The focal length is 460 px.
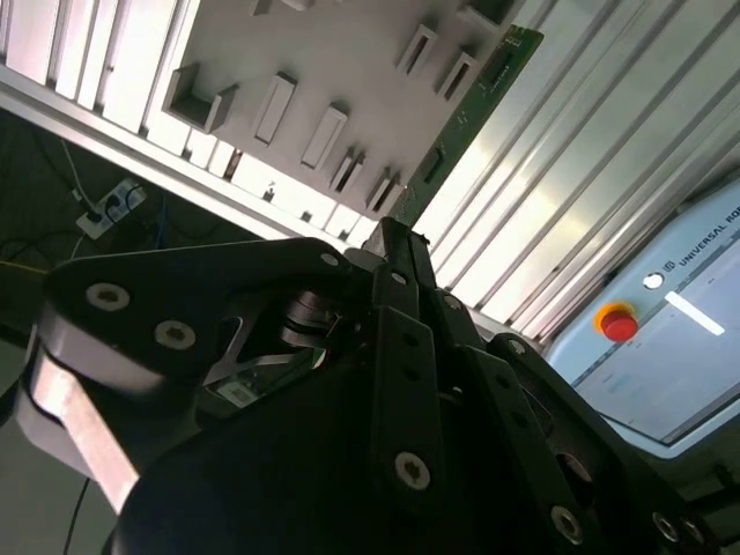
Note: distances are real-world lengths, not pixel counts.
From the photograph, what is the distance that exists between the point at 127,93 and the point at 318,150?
0.550 feet

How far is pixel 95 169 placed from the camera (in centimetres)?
128.9

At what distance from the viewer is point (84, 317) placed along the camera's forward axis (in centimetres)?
6.9

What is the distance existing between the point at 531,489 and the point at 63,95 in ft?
1.521

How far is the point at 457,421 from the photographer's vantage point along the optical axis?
91 mm

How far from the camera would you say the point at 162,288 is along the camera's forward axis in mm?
82

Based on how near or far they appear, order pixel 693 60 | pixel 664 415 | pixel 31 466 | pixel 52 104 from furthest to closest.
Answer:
pixel 31 466, pixel 664 415, pixel 52 104, pixel 693 60

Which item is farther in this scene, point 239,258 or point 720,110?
point 720,110

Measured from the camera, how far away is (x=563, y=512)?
0.069 m

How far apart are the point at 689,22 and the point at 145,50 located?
41.9 cm

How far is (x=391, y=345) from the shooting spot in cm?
9.1

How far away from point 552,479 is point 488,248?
14.97 inches

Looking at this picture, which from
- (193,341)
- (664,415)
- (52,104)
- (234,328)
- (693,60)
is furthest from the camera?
(664,415)

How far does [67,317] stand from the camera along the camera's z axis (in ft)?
0.223

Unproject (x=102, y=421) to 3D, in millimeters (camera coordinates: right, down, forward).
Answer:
(-40, 22, 68)

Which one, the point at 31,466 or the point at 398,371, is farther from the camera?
the point at 31,466

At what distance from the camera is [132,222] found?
4.457 ft

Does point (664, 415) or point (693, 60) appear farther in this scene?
point (664, 415)

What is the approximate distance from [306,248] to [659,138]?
15.20 inches

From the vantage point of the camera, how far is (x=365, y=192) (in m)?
0.410

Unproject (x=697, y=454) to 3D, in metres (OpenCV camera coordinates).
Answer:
(1.333, 0.732, 1.832)

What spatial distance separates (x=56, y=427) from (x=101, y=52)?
387 mm

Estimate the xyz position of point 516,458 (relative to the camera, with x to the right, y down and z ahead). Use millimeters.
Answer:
(25, 31, 76)
